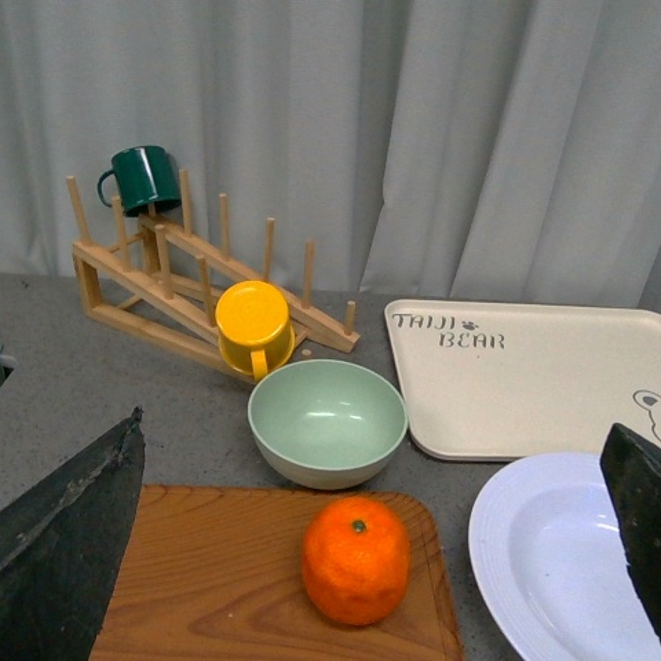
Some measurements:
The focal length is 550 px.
Sorting the image centre and the plate at 552,565 by x descending, which comes first, the centre or the object?
=> the object
Looking at a transparency of this image from its reverse side, is the plate at 552,565 to the right or left?
=> left
